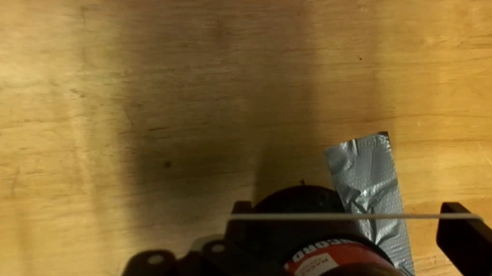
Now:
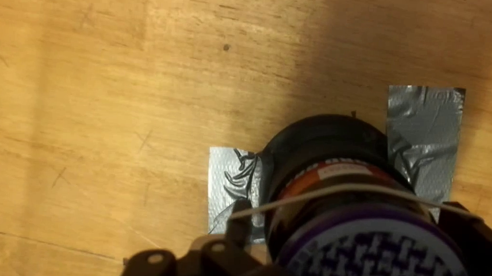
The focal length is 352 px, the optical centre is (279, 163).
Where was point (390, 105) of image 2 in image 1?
[331, 164]
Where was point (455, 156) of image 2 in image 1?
[398, 187]
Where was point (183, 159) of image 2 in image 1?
out of view
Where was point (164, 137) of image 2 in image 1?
hidden
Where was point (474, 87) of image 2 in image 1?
[393, 126]
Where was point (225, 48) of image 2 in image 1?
[167, 165]
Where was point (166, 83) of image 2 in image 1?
[119, 216]
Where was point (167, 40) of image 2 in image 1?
[107, 176]
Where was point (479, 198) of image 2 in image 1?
[429, 213]
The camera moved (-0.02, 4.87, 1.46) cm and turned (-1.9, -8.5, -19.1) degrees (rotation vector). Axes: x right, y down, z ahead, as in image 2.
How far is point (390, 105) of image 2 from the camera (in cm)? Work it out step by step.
Match in image 1: (331, 164)
Lens distortion: small
Without the rotation = (331, 164) rotated by (1.9, 8.5, 19.1) degrees = (384, 179)
Shift in y = 179 - 105 = 74 px
Pixels from centre = 179 - 163 = 16 px
Depth = (focal length × move down - pixels from centre × move ahead) / shift = (352 × 4.87 - 16 × 1.46) / 74 = (1714.24 - 23.36) / 74 = 1690.88 / 74 = 22.8 cm
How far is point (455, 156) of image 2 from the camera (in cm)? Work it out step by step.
Match in image 1: (398, 187)
Lens distortion: small
Without the rotation = (398, 187) rotated by (1.9, 8.5, 19.1) degrees = (444, 225)
Shift in y = 225 - 156 = 69 px
Pixels from centre = 225 - 163 = 62 px
Depth = (focal length × move down - pixels from centre × move ahead) / shift = (352 × 4.87 - 62 × 1.46) / 69 = (1714.24 - 90.52) / 69 = 1623.72 / 69 = 23.5 cm
